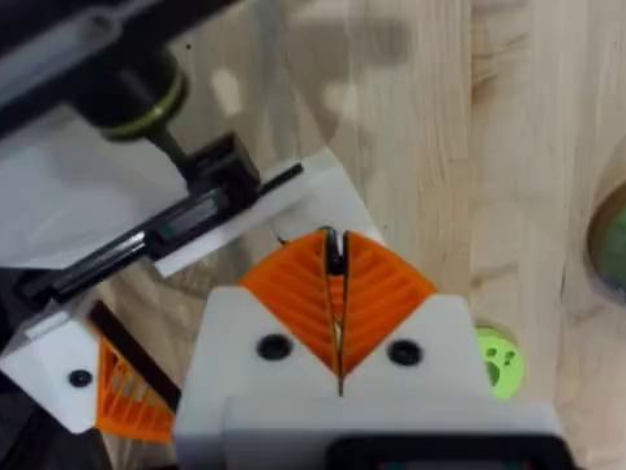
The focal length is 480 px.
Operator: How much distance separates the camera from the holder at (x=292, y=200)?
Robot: Looks like 19 cm.
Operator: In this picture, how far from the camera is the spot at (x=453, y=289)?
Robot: The camera is 43 cm from the spot at (x=453, y=289).
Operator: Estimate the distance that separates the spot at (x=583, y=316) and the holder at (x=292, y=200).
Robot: It comes to 39 cm.
